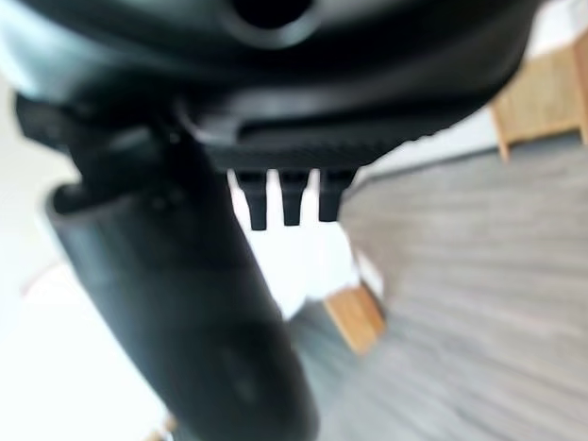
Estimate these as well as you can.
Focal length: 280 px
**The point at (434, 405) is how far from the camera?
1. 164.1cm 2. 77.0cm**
2

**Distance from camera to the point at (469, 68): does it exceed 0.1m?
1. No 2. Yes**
1

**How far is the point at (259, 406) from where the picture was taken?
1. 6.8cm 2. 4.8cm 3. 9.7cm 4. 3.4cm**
1

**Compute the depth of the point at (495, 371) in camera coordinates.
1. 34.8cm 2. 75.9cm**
2

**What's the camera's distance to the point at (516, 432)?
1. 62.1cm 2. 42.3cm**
1

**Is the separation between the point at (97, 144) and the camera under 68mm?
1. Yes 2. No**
1

